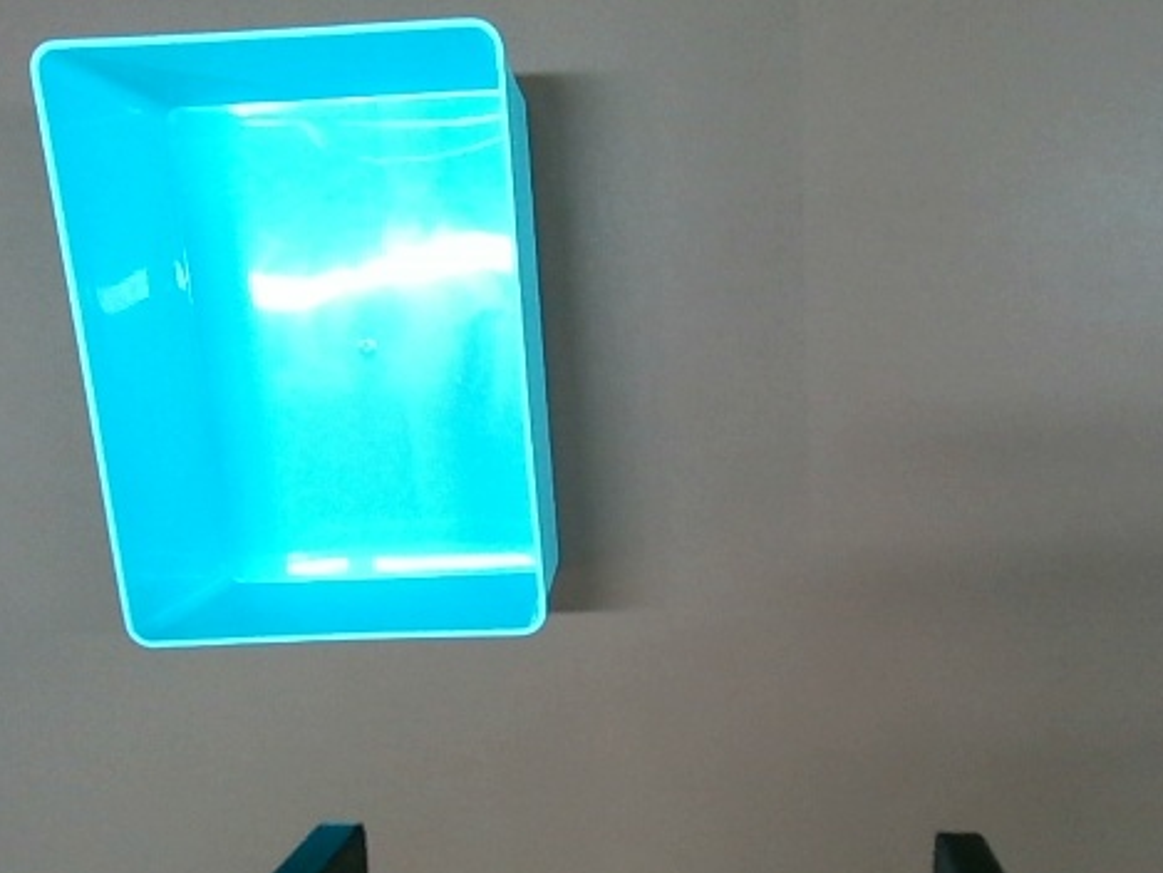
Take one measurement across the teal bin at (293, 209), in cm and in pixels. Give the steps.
Actual size ≈ 32.5 cm
Edges: (275, 30), (317, 639)
Size in the image = √((317 - 275)² + (639 - 30)²) = 610 px
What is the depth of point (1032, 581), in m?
0.630
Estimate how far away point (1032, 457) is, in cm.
61.4
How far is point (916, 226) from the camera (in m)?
0.586
